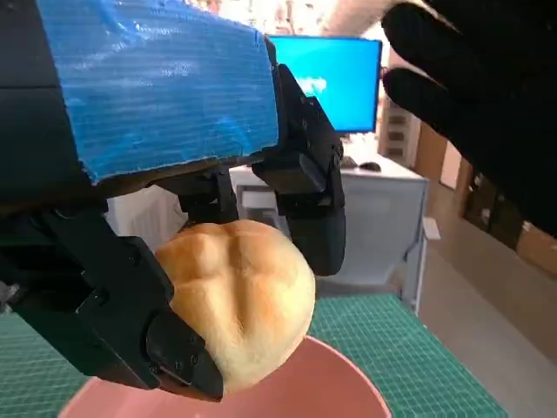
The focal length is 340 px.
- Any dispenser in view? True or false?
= false
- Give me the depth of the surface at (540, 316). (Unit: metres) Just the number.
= 1.8
